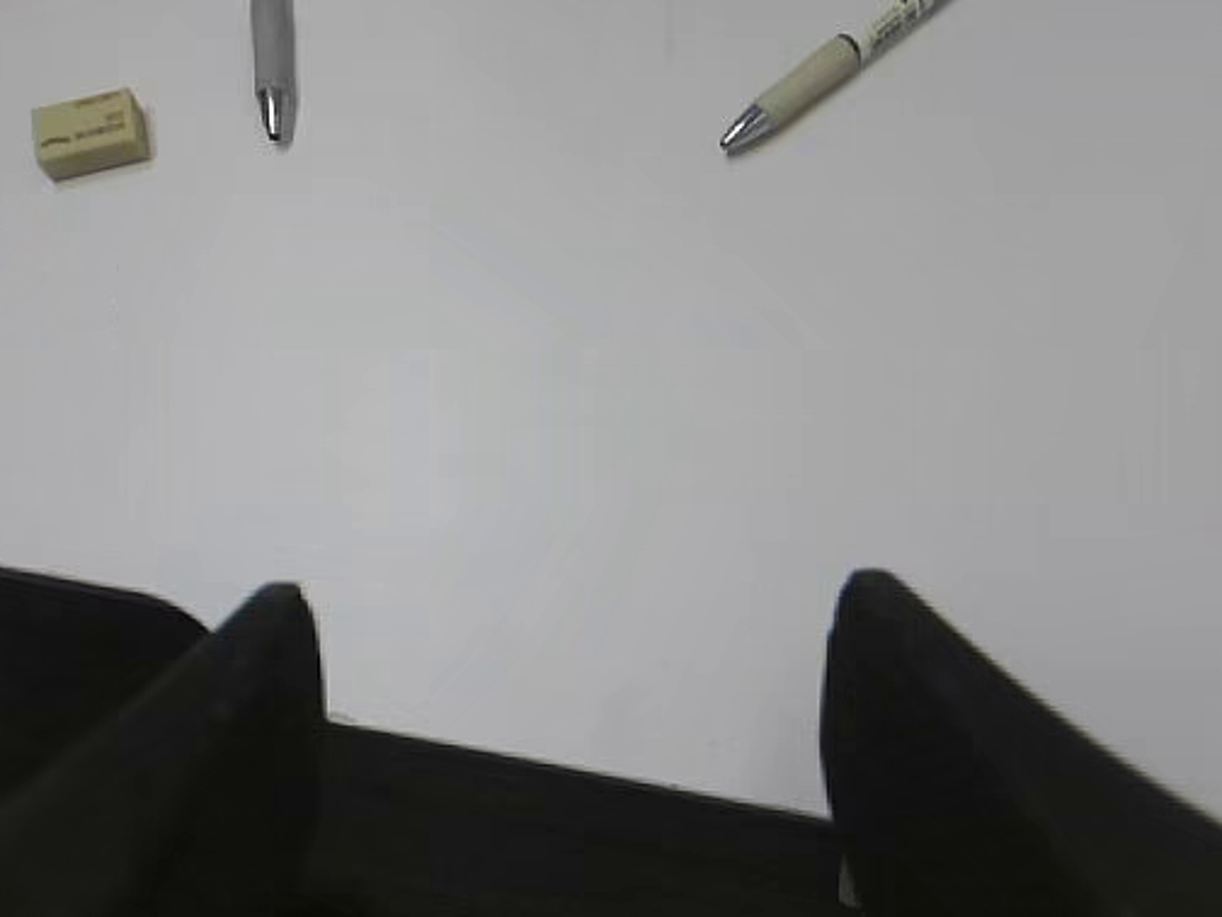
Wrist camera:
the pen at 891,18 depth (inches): 15.1
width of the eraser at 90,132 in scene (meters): 0.024
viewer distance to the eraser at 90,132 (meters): 0.378
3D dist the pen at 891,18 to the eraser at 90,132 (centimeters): 25.7
